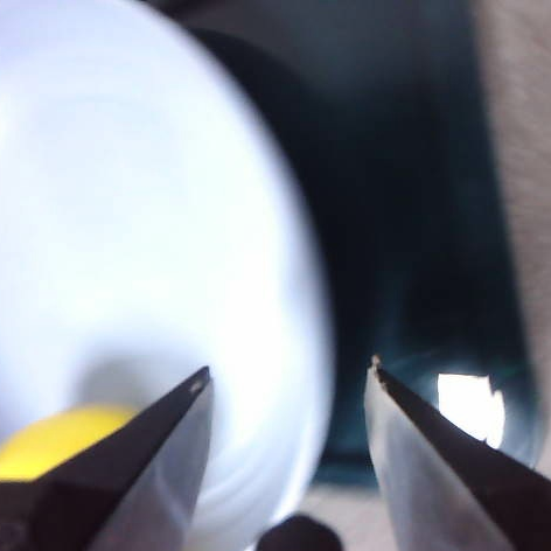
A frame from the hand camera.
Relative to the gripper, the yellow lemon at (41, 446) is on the left.
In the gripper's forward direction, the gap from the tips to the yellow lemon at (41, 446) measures 2.6 cm.
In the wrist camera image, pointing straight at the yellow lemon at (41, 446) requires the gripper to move down.
